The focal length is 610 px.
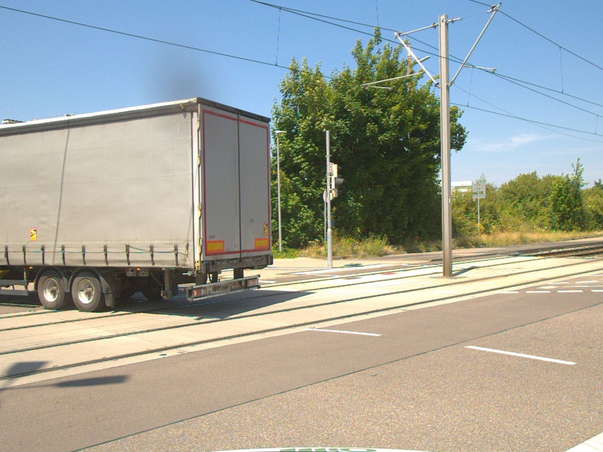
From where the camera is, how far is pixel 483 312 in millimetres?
10594

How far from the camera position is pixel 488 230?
130ft

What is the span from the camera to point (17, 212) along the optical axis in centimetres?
1274

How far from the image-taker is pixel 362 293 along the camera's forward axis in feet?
46.2

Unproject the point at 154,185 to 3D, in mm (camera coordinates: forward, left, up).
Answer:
(11039, 2680, 698)

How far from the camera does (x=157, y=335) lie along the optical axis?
934cm

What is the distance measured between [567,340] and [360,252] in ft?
69.1

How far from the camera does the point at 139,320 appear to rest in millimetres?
10917

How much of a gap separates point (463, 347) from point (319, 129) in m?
20.9

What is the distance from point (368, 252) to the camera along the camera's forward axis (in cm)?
2916

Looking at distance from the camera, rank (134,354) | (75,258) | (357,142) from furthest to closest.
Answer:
(357,142)
(75,258)
(134,354)

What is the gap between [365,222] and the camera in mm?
32192

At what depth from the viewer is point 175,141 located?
10.8m

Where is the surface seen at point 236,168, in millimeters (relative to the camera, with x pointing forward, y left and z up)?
(11003, 1183, 991)

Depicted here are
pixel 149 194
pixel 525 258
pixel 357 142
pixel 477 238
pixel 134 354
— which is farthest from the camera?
pixel 477 238

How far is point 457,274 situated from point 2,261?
12.0 m

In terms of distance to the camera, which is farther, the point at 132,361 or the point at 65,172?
the point at 65,172

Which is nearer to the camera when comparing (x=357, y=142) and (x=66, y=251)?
(x=66, y=251)

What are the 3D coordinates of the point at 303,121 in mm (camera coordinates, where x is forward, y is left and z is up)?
(28452, -84, 4657)

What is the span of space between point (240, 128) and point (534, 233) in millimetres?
35349

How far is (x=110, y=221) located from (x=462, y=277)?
10.1m

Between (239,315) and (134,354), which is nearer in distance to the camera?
(134,354)

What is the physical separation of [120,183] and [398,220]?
23963 mm
